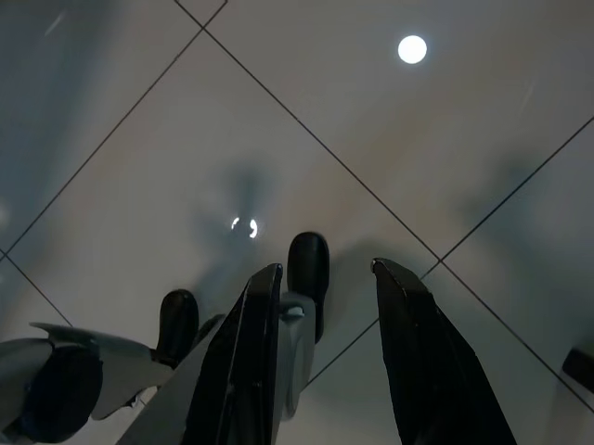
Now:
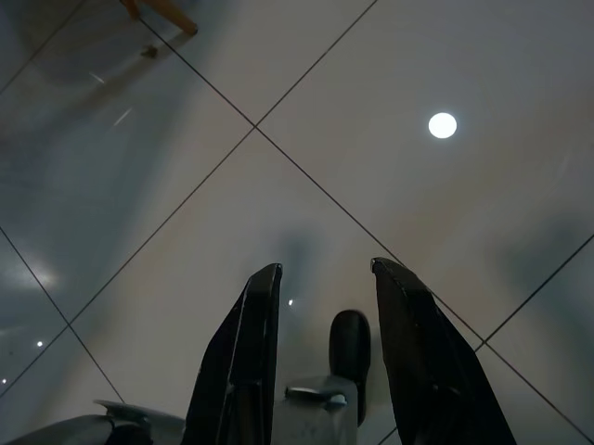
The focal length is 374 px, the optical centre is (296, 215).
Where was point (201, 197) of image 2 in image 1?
[146, 111]
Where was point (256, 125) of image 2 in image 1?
[204, 26]
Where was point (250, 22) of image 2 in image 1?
out of view
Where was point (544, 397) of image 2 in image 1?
[490, 310]
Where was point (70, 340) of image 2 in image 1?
[8, 269]
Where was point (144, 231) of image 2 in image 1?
[81, 149]
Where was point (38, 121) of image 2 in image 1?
out of view
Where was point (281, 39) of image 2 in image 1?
out of view
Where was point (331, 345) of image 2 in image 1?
[289, 267]
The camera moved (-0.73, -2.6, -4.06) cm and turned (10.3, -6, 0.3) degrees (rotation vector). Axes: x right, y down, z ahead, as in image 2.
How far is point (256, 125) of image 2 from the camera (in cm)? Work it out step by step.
In image 1: (204, 26)
Lens distortion: small
Corrected for the turn = (204, 26) rotated by (-10.3, 6, -0.3) degrees = (249, 107)
Disparity in y = 107 - 125 = -18 px
Pixels from centre = 107 - 215 = -108 px
Depth = (focal length × move down - pixels from centre × move ahead) / disparity = (374 × (-2.6) - (-108) × (-4.06)) / (-18) = (-972.4 - 438.48) / (-18) = -1410.88 / (-18) = 78.4 cm
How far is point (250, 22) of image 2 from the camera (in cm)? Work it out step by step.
In image 1: out of view, so can't triangulate
Estimated depth ≈ 85.4 cm
